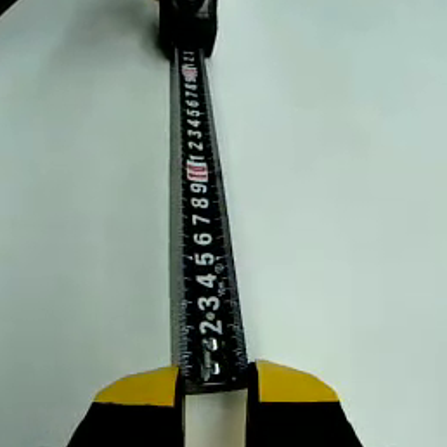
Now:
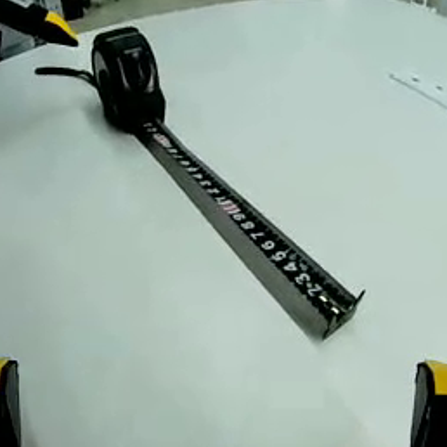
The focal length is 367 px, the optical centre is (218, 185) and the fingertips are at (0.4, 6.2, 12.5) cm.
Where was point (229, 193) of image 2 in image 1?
[212, 155]
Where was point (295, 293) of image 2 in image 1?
[186, 316]
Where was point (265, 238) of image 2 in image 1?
[207, 228]
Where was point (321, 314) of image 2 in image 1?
[190, 362]
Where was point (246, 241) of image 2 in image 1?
[181, 221]
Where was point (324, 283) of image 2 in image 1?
[229, 325]
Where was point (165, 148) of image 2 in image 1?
[185, 81]
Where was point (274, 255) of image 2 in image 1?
[199, 255]
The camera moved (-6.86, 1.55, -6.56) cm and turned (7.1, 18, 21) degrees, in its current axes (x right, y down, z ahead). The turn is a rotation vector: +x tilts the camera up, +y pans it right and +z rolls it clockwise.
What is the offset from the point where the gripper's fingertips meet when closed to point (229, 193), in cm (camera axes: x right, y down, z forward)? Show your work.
In image 1: (212, 155)
Lens distortion: small
Without the rotation = (212, 155) rotated by (-7.1, -18, -21) degrees = (92, 226)
Parallax in x = 92 − 229 = -137 px
Pixels from centre = 92 − 218 = -126 px
Depth = (focal length × move right − pixels from centre × move ahead) / parallax = (367 × (-6.86) − (-126) × (-6.56)) / (-137) = (-2517.62 − 826.56) / (-137) = -3344.18 / (-137) = 24.4 cm
Right of the camera = (x − centre x) × depth / focal length = (229 − 218) × 24.4 / 367 = 0.7 cm
Down from the camera = (y − centre y) × depth / focal length = (193 − 185) × 24.4 / 367 = 0.5 cm
Offset = (right, down, depth) − fingertips = (0.7, 0.5, 24.4) − (0.4, 6.2, 12.5) = (0.3, -5.7, 11.9) cm
Between the fingers? no
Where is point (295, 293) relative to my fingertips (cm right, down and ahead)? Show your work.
In image 1: (186, 316)
Lens distortion: small
Without the rotation = (186, 316) rotated by (-7.1, -18, -21) degrees = (126, 405)
Parallax in x = 126 − 295 = -169 px
Pixels from centre = 126 − 218 = -92 px
Depth = (focal length × move right − pixels from centre × move ahead) / parallax = (367 × (-6.86) − (-92) × (-6.56)) / (-169) = (-2517.62 − 603.52) / (-169) = -3121.14 / (-169) = 18.5 cm
Right of the camera ≈ 4.1 cm
Down from the camera ≈ 5.7 cm
Offset = (right, down, depth) − fingertips = (4.1, 5.7, 18.5) − (0.4, 6.2, 12.5) = (3.7, -0.5, 6.0) cm
Between the fingers? no
